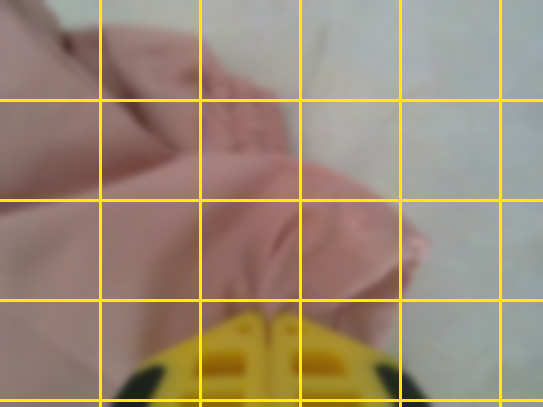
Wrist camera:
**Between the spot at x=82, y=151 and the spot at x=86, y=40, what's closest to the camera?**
the spot at x=82, y=151

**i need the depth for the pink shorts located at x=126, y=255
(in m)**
0.091 meters

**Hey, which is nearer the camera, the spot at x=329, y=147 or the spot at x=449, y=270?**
the spot at x=449, y=270

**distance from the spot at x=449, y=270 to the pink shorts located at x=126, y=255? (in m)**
0.126 meters

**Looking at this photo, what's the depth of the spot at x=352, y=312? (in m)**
0.107 meters

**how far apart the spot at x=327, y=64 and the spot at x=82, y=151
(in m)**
0.136 meters

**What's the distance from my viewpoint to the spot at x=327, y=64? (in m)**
0.184 meters

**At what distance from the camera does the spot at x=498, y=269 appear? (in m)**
0.136 meters

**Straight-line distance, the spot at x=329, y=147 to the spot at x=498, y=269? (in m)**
0.091 meters

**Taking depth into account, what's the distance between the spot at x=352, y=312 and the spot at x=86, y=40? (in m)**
0.157 meters

